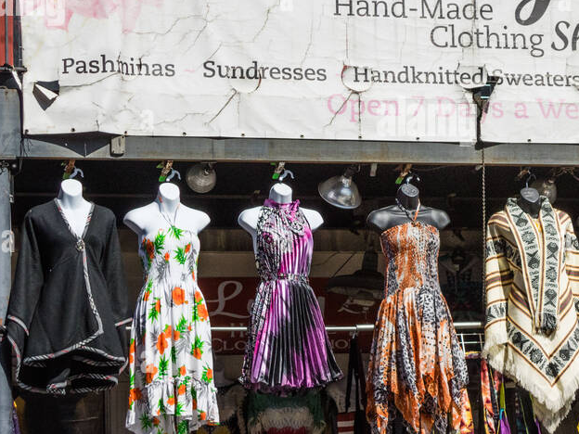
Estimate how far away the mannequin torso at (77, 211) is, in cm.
893.8
